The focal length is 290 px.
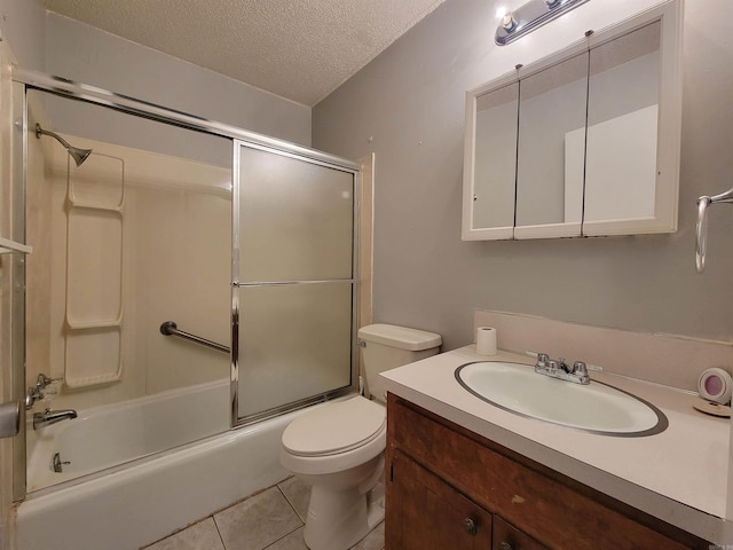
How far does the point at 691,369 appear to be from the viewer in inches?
31.9

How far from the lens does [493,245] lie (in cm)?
125

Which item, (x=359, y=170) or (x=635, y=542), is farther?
(x=359, y=170)

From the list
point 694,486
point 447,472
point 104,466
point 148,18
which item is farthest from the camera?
point 148,18

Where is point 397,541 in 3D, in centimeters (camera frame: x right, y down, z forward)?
(10, 81, 90)

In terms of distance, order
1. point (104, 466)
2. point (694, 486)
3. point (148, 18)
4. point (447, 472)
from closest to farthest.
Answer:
point (694, 486)
point (447, 472)
point (104, 466)
point (148, 18)

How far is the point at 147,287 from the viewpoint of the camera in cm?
185

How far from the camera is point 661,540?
1.52ft

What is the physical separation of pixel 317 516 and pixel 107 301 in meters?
1.63

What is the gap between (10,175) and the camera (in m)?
1.00

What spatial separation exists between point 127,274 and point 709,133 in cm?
259

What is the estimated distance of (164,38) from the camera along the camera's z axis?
1.68 meters

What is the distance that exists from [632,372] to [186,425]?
7.50ft

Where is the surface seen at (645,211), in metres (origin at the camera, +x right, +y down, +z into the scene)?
(0.81, -0.19, 0.86)

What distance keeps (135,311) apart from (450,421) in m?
1.96

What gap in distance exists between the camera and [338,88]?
2135 millimetres

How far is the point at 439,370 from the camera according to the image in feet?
3.21

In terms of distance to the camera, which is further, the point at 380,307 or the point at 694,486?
the point at 380,307

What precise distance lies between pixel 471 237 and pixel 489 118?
498mm

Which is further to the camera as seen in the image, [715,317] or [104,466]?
[104,466]

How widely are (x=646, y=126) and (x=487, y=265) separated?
2.11ft

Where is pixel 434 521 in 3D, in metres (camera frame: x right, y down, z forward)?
(0.18, 0.67, 0.79)

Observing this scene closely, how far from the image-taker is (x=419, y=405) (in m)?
0.82
